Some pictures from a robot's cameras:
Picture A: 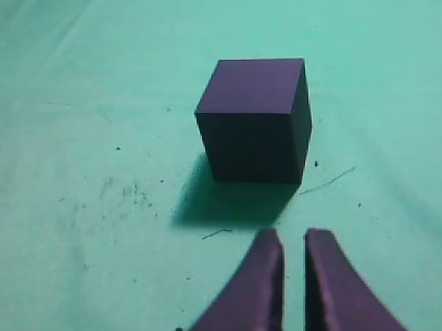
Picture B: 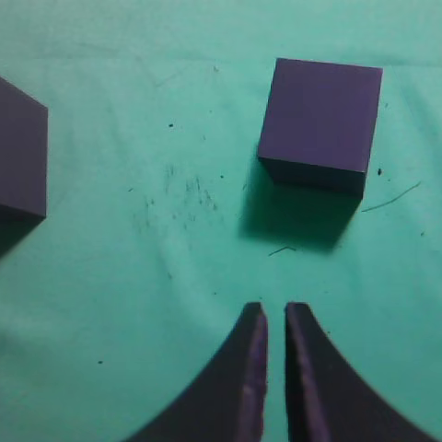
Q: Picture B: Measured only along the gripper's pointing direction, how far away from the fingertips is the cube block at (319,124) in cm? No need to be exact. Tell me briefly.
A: 13 centimeters along the approach axis.
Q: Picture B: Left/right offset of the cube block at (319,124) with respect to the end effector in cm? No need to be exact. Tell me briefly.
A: Roughly 3 centimeters right.
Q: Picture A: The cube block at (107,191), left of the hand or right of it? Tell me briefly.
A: Left.
